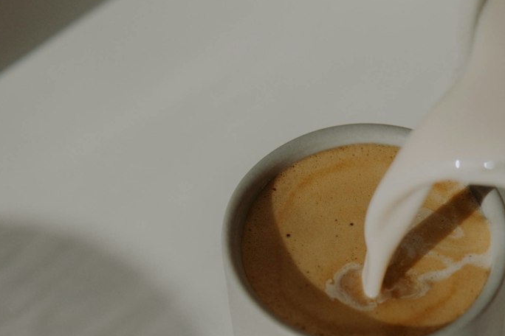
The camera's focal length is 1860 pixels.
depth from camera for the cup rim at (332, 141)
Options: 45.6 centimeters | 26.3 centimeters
45.6 centimeters
